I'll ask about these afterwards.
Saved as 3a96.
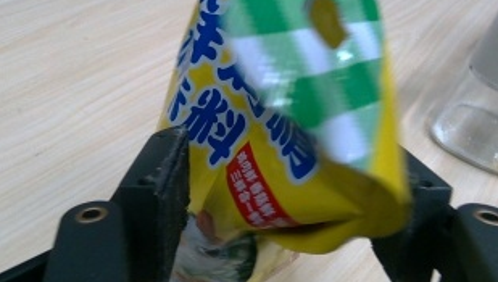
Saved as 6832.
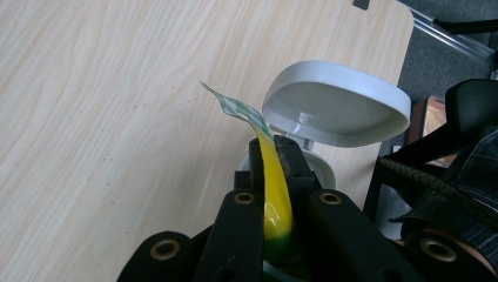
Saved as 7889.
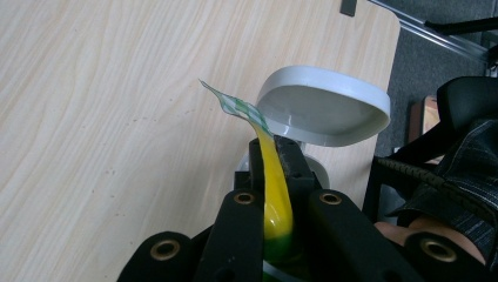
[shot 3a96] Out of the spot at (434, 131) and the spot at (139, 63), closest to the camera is the spot at (434, 131).
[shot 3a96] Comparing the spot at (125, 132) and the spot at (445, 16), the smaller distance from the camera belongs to the spot at (125, 132).
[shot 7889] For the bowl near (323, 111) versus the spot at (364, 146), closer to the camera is the bowl near (323, 111).
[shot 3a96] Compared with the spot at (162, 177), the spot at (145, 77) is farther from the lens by 0.235 meters.
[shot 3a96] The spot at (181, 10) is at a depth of 0.394 meters.
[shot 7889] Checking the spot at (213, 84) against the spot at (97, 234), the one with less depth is the spot at (97, 234).
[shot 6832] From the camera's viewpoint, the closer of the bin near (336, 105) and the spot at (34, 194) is the bin near (336, 105).
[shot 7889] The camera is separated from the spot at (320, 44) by 0.343 meters.
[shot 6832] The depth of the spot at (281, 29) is 0.319 meters.
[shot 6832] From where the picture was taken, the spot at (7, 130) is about 0.249 meters away.
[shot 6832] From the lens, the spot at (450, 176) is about 0.242 meters away.
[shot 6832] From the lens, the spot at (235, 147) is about 0.285 meters away.
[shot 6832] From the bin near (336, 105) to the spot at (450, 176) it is 0.179 meters.
